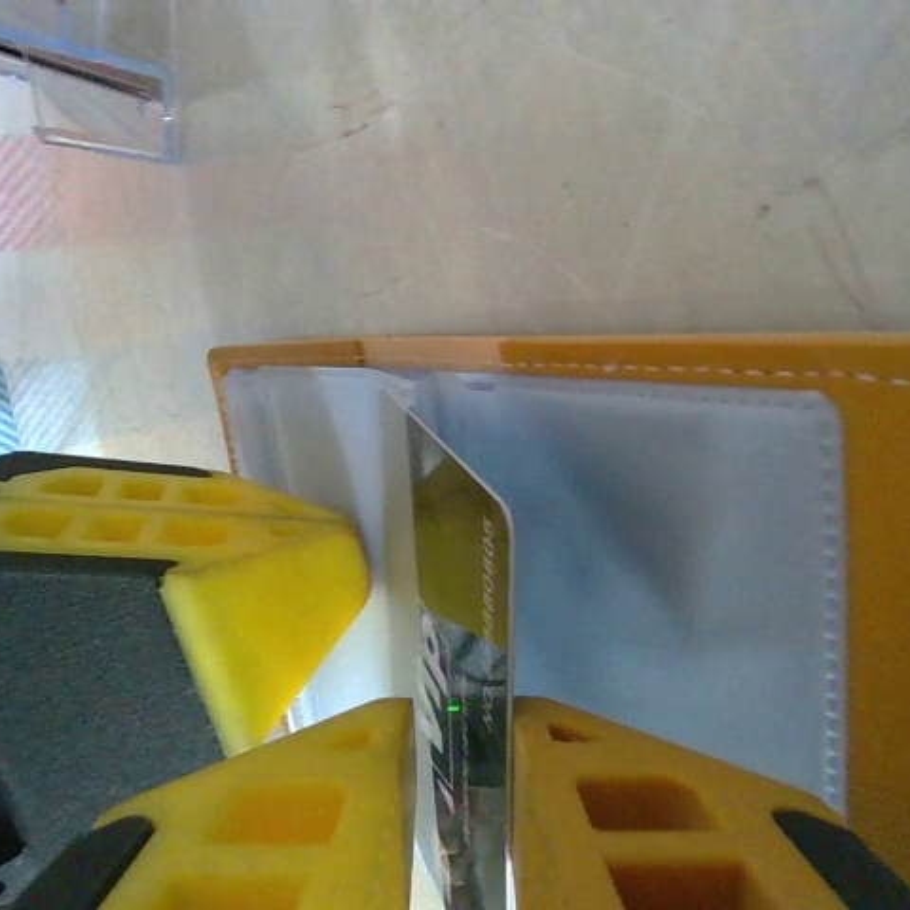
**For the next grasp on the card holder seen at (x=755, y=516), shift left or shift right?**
right

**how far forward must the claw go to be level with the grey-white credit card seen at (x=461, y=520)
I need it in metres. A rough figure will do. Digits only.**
0.01

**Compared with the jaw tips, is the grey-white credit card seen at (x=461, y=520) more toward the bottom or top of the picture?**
top

